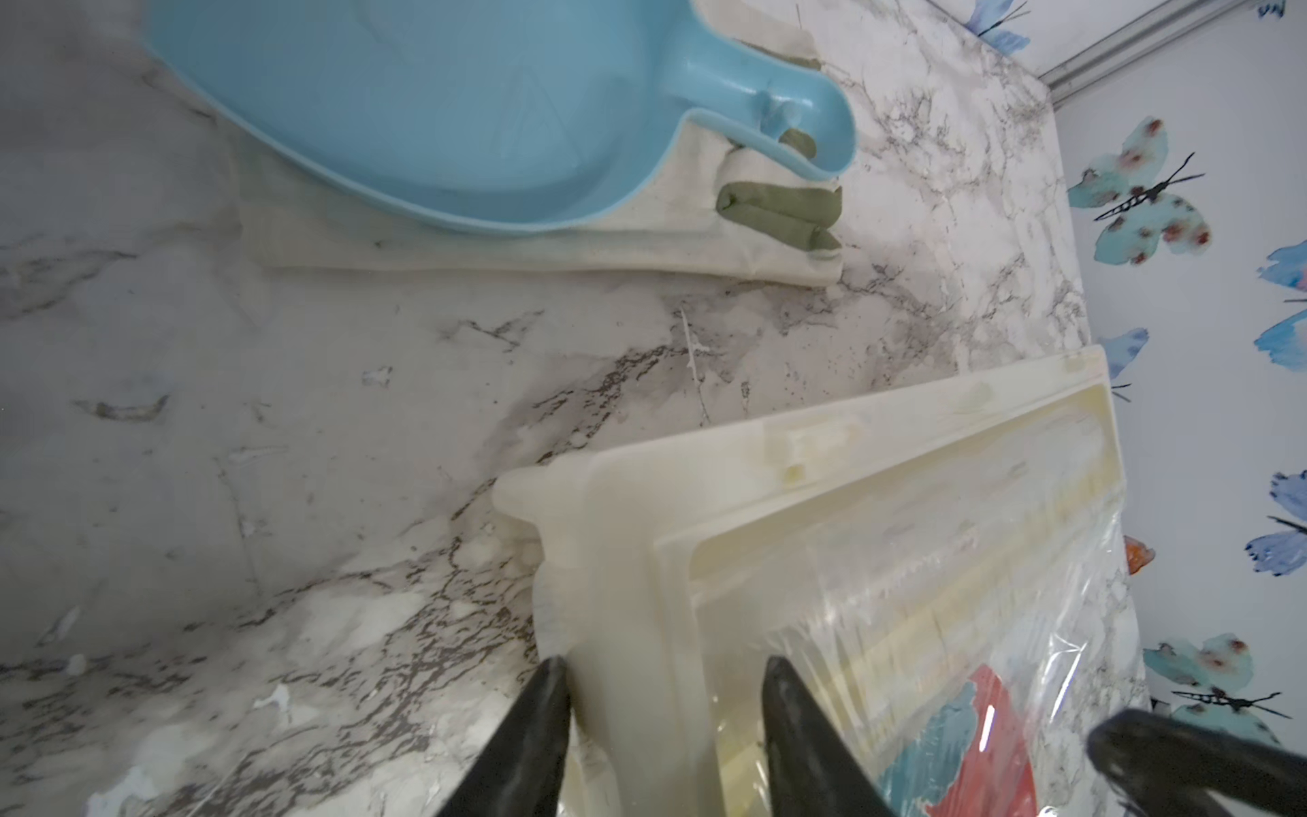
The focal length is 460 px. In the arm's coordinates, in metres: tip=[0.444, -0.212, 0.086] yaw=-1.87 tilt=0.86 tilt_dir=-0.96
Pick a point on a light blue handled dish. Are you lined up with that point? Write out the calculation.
Light blue handled dish: at (487, 114)
Where the gripper would land if lowered vertically: (660, 675)
Offset right in the picture ≈ -0.030 m
Offset up in the picture ≈ 0.145 m
Picture right, in the arm's axes = (cos(yaw), sin(yaw)) = (cos(-1.87), sin(-1.87)) = (-0.295, -0.956)
Picture up, in the arm's axes = (-sin(yaw), cos(yaw)) = (0.956, -0.295)
Move = offset right × picture right + offset up × picture up = -0.030 × (-0.295, -0.956) + 0.145 × (0.956, -0.295) = (0.147, -0.014) m
Target = tip + move = (0.444, -0.212) + (0.147, -0.014) = (0.591, -0.226) m
Length of the move = √(0.147² + (-0.014)²) = 0.148 m
Lined up (within 0.02 m)? 0.148 ≥ 0.02, so no
